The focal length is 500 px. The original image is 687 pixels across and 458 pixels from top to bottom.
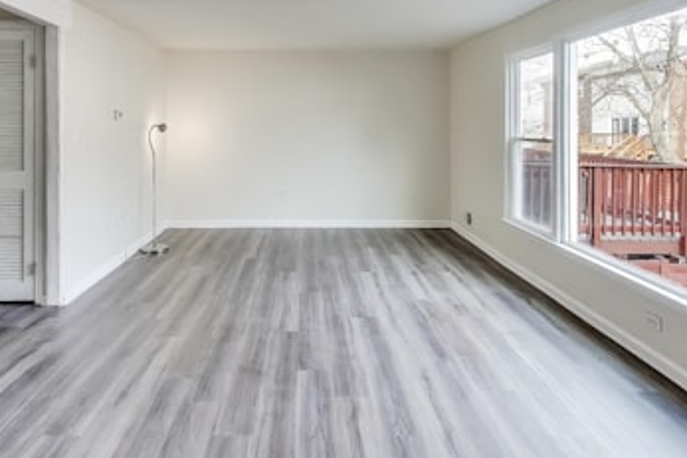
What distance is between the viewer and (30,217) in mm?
3687

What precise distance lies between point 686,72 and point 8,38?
180 inches

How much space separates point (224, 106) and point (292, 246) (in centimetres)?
224

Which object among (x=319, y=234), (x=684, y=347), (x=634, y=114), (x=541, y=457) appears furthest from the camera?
(x=319, y=234)

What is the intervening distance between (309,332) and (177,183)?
404 centimetres

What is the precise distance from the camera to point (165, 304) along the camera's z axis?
12.8ft

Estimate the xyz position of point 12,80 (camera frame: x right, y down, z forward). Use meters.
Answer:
(-2.54, -1.14, 3.52)

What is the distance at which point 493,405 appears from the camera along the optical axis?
2630 millimetres

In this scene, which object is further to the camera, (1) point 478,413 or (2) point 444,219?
(2) point 444,219

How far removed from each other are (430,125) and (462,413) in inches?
190

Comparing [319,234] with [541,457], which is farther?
[319,234]

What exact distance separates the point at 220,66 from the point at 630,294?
5.33m

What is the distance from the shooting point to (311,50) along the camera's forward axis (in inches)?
253

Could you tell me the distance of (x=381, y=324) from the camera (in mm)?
3603

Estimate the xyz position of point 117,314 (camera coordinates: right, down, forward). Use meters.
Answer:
(-1.67, 0.60, 3.66)

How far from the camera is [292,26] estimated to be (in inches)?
188

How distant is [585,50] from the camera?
3.79m

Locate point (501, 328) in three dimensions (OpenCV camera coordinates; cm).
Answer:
(104, 63, 358)

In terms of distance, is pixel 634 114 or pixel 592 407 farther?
pixel 634 114

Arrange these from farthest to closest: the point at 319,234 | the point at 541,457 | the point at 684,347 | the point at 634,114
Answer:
1. the point at 319,234
2. the point at 634,114
3. the point at 684,347
4. the point at 541,457

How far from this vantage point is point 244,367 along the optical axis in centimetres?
291

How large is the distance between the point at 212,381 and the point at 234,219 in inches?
167

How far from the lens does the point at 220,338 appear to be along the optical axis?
10.8 feet
